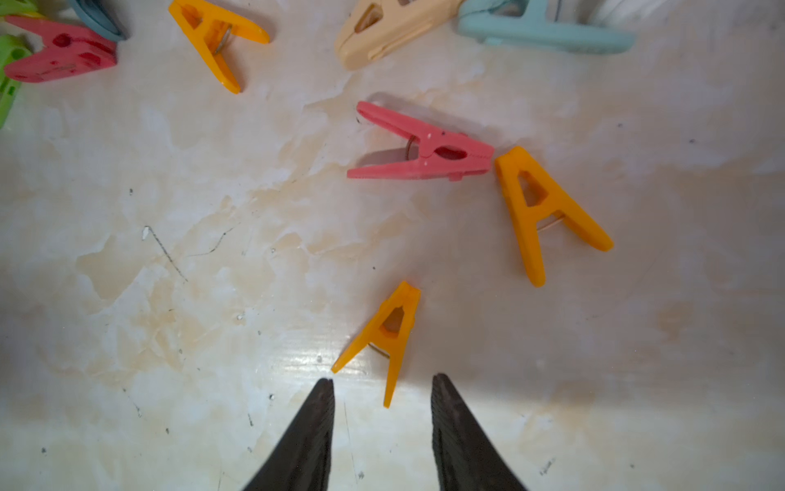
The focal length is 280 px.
Which way would a fan aimed from the red clothespin at pixel (75, 53) at the orange clothespin at pixel (516, 164) push the air, right or left as seen by the camera?
right
Which way would you flick the orange clothespin at pixel (516, 164), left or right from the camera's view, to shrink its gap to the red clothespin at pixel (75, 53)?
left
Counting pixel rows from the top of the image, which of the red clothespin at pixel (75, 53) or the orange clothespin at pixel (516, 164) has the higher row index?
the orange clothespin
